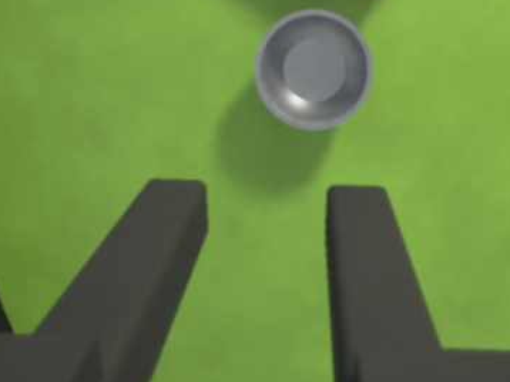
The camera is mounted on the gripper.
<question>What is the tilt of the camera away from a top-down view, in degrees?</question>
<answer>Around 17°.</answer>
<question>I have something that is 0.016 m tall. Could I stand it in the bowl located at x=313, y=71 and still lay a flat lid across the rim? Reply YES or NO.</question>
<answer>YES.</answer>
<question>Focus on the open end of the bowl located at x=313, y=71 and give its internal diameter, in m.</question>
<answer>Around 0.082 m.</answer>
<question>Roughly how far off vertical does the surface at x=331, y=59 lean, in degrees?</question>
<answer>Around 90°.</answer>
